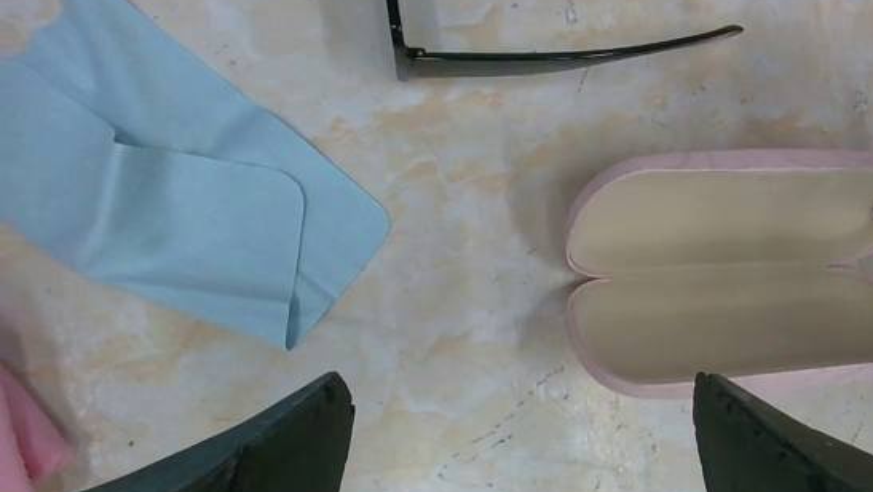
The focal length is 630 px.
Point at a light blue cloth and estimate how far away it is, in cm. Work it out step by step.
Pixel: (154, 181)
Edge pixels: (92, 277), (238, 93)
Span in the image = sqrt((238 - 92)**2 + (277 - 93)**2) = 235 px
Physical span ~ 8.3 cm
Distance = focal length * physical span / span in the image = 630 * 8.3 / 235 = 22.3 cm
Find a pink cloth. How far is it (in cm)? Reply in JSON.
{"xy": [34, 449], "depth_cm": 20.1}
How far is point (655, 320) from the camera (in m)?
0.255
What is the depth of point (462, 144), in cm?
25.1
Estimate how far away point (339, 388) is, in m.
0.140
